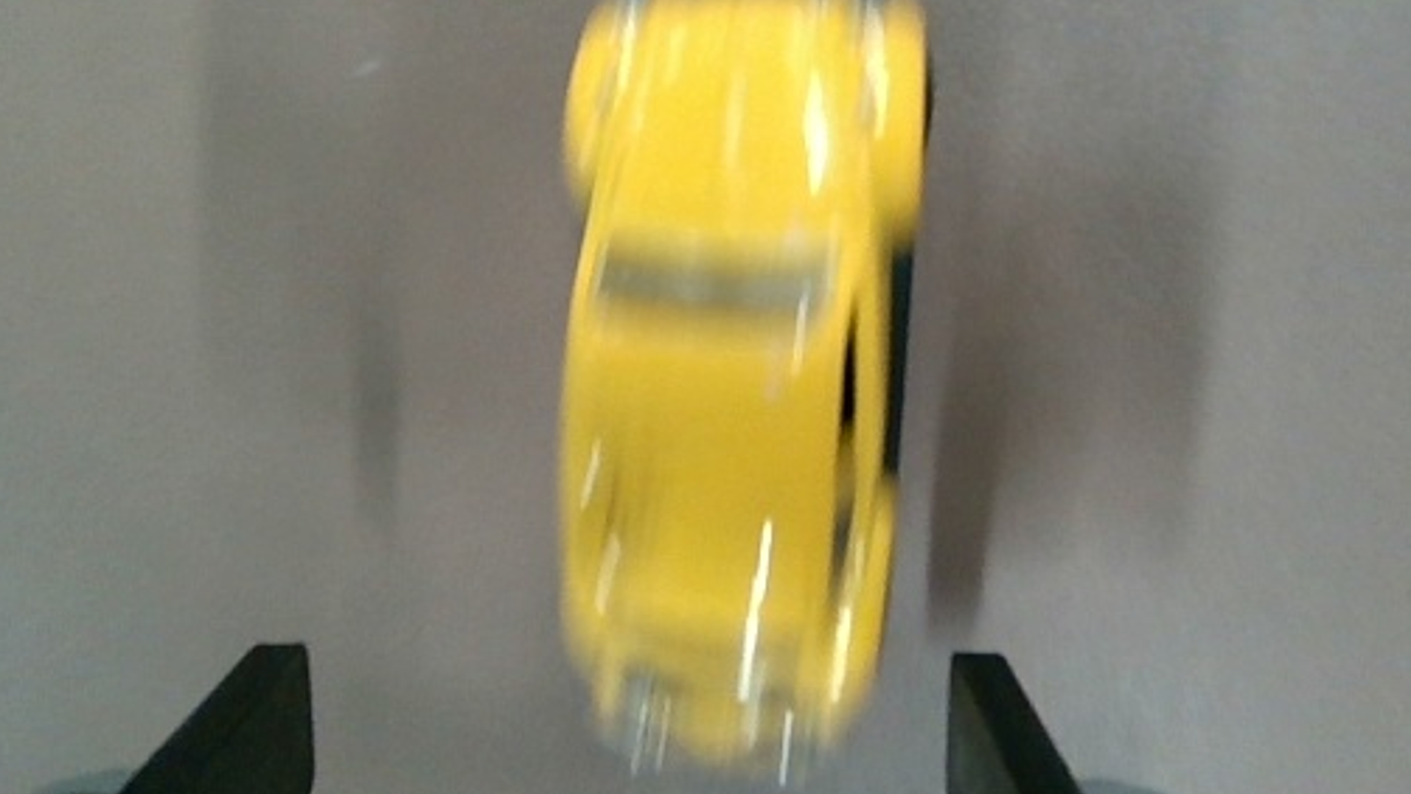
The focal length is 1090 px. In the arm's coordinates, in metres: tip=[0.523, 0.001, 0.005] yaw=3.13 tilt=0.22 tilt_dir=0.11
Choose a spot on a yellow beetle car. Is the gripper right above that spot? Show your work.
Yellow beetle car: pixel (744, 105)
Spot straight below the gripper: (654, 648)
Offset right in the picture ≈ 0.023 m
Offset up in the picture ≈ 0.084 m
Picture right, in the arm's axes = (cos(yaw), sin(yaw)) = (cos(3.13), sin(3.13)) = (-1.000, 0.012)
Picture up, in the arm's axes = (-sin(yaw), cos(yaw)) = (-0.012, -1.000)
Move = offset right × picture right + offset up × picture up = 0.023 × (-1.000, 0.012) + 0.084 × (-0.012, -1.000) = (-0.024, -0.084) m
New position = tip + move = (0.523, 0.001) + (-0.024, -0.084) = (0.499, -0.083) m
Distance to move = √((-0.024)² + (-0.084)²) = 0.087 m
Lined up (within 0.02 m)? 0.087 ≥ 0.02, so no
